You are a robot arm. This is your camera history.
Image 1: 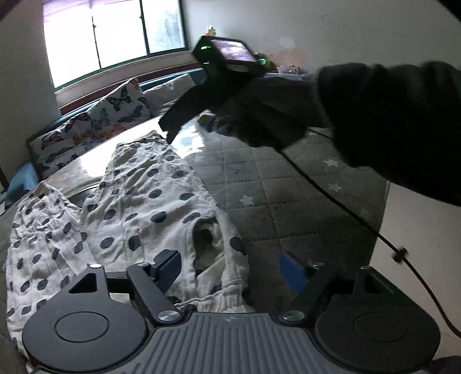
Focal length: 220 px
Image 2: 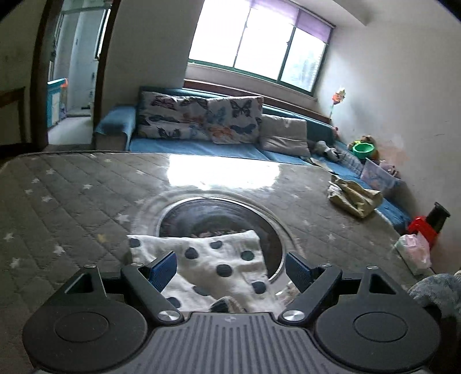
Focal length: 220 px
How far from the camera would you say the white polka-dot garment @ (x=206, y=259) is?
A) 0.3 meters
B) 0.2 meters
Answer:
A
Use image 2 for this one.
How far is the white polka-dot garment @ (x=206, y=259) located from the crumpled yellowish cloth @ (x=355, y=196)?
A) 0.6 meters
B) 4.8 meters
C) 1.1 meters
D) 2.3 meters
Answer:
A
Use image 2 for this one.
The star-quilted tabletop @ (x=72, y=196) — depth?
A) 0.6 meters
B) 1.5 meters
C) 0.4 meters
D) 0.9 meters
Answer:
C
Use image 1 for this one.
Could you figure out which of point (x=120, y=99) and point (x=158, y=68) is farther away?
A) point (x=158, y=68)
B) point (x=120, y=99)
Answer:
A
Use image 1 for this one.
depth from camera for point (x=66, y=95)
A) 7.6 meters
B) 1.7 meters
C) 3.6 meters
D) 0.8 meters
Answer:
B
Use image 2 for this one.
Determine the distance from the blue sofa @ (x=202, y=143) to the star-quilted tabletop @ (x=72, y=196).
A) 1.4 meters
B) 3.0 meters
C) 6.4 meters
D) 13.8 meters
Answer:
A
